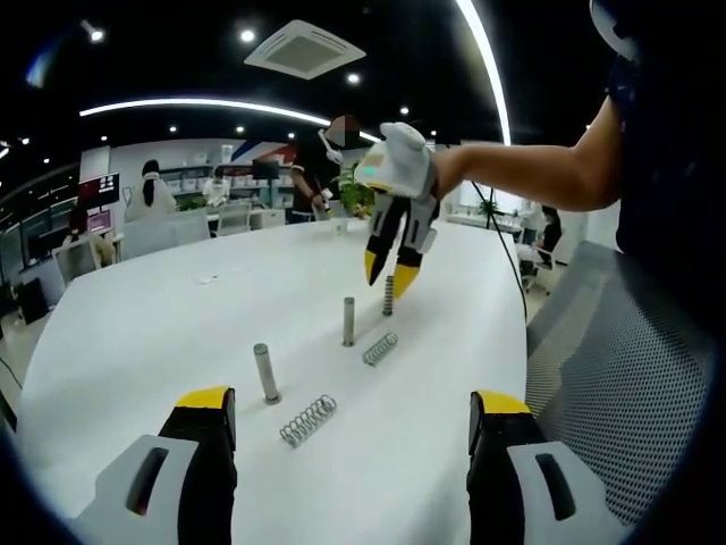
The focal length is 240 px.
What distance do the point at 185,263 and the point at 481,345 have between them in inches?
30.09

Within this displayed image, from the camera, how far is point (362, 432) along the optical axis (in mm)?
161

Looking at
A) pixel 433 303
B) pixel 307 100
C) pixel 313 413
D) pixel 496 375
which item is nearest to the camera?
pixel 313 413

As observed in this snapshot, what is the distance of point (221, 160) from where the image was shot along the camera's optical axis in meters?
3.74

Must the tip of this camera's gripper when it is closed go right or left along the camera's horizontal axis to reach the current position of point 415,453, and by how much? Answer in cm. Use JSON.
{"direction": "right", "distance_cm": 3.9}

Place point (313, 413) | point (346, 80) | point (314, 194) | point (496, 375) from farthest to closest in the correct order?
point (346, 80), point (314, 194), point (496, 375), point (313, 413)

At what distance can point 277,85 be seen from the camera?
263.7 centimetres

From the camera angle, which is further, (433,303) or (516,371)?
(433,303)

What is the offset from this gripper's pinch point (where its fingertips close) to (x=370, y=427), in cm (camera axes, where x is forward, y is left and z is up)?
(5.0, -0.6, -5.7)

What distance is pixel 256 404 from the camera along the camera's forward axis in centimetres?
17.7

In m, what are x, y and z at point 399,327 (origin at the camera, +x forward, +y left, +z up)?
(0.315, -0.056, -0.062)

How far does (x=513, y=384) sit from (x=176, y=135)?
517.1 cm

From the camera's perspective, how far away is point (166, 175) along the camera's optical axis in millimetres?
3027

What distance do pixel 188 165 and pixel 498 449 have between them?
513.0cm

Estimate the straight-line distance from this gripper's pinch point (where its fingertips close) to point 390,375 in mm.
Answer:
120

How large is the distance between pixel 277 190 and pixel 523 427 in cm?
455.0

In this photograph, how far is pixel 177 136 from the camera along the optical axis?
9.309 ft

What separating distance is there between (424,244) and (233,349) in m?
0.26

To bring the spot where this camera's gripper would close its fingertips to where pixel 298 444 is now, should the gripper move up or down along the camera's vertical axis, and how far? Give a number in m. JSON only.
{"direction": "down", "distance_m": 0.063}

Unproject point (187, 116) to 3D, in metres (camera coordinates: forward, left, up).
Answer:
(2.693, 3.071, 2.975)

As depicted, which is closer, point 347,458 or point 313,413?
point 347,458

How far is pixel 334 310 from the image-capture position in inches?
14.13

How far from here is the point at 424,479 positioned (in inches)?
4.61

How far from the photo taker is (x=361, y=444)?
0.489 ft

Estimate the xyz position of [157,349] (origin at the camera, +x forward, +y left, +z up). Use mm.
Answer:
(220, 261, -88)

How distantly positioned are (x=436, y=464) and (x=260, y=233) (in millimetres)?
1142
